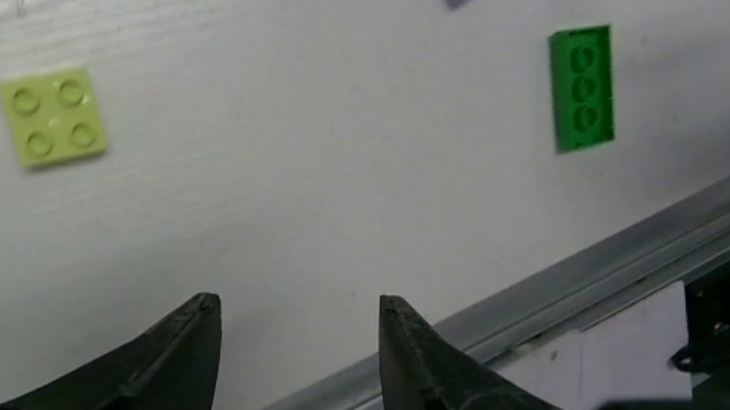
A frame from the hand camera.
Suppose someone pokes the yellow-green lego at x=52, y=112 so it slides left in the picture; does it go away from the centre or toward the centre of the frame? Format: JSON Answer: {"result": "away from the centre"}
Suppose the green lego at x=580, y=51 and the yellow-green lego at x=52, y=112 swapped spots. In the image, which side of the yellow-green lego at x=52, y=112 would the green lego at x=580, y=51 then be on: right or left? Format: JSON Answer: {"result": "left"}
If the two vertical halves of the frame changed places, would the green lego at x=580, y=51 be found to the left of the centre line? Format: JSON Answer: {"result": "yes"}
